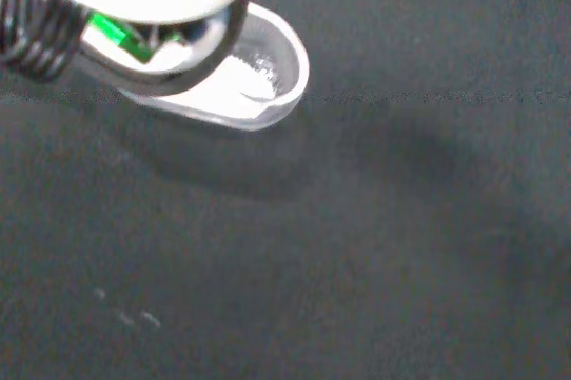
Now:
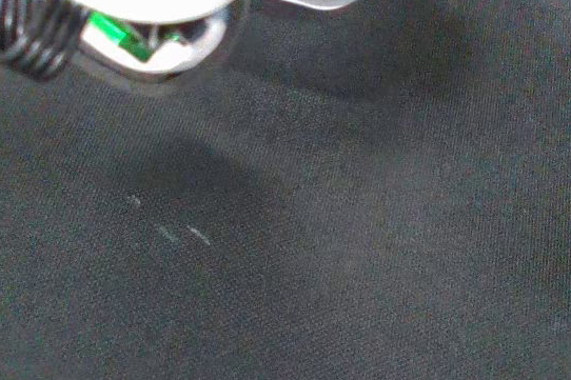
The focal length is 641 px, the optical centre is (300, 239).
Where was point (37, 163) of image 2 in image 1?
[22, 268]
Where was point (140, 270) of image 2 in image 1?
[105, 349]
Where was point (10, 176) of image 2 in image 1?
[1, 280]
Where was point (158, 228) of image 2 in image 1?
[118, 315]
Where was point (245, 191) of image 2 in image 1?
[187, 279]
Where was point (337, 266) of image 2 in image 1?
[260, 337]
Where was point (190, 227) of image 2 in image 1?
[144, 312]
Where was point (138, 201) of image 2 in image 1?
[102, 293]
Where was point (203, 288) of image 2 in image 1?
[155, 361]
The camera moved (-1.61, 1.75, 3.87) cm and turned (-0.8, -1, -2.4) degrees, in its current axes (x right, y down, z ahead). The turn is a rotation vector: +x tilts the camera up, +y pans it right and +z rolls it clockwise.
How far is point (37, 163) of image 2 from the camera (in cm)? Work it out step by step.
Match in image 1: (22, 268)
Lens distortion: small
Without the rotation = (22, 268) rotated by (0.8, 1, 2.4) degrees = (35, 248)
Parallax in y = 248 - 163 = 85 px
Pixels from centre = 248 - 239 = 9 px
Depth = (focal length * move down - pixels from centre * move ahead) / parallax = (641 * 1.75 - 9 * 3.87) / 85 = (1121.75 - 34.83) / 85 = 1086.92 / 85 = 12.8 cm
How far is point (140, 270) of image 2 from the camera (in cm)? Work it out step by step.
Match in image 1: (105, 349)
Lens distortion: small
Without the rotation = (105, 349) rotated by (0.8, 1, 2.4) degrees = (113, 331)
Parallax in y = 331 - 270 = 61 px
Pixels from centre = 331 - 239 = 92 px
Depth = (focal length * move down - pixels from centre * move ahead) / parallax = (641 * 1.75 - 92 * 3.87) / 61 = (1121.75 - 356.04) / 61 = 765.71 / 61 = 12.6 cm
